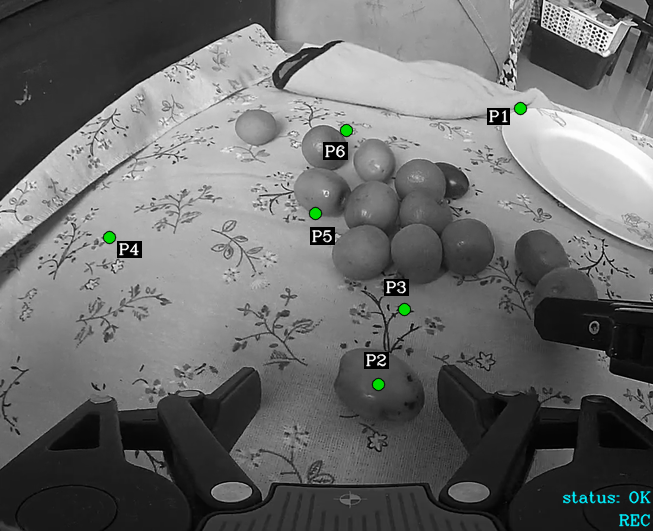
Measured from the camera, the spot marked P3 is 0.20 metres away.
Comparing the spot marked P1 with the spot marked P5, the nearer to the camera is the spot marked P5.
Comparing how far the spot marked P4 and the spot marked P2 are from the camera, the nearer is the spot marked P2.
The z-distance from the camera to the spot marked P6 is 0.31 metres.
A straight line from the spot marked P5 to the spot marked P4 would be 0.13 metres long.
